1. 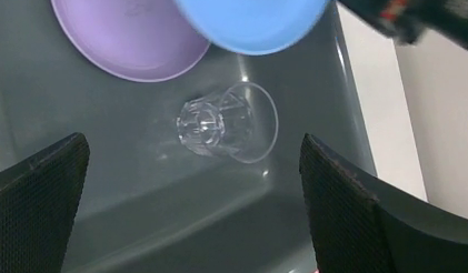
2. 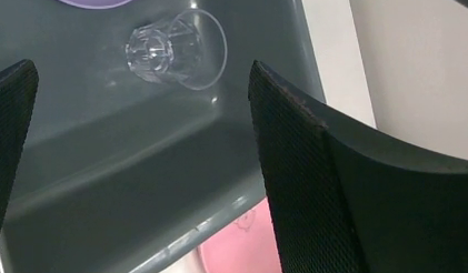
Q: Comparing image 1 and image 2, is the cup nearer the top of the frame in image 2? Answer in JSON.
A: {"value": "yes"}
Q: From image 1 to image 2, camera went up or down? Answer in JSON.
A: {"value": "down"}
